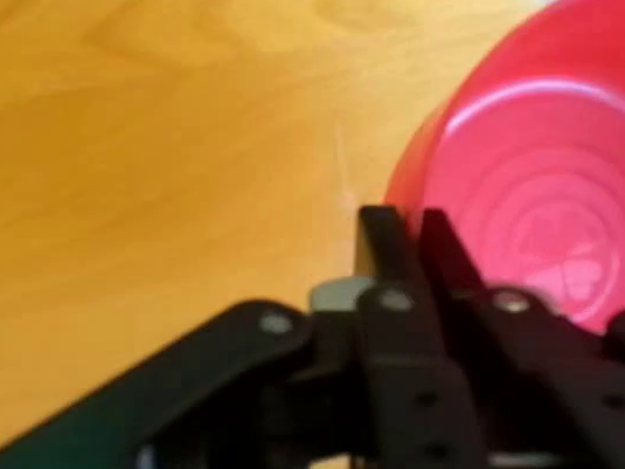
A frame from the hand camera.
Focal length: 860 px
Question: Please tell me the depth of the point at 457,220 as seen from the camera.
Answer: I'd say 21.8 cm.

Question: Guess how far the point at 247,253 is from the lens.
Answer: The point at 247,253 sits about 32.9 cm away.

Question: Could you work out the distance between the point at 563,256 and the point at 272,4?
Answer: About 15.7 cm, straight-line.

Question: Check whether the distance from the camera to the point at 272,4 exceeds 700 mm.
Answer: No

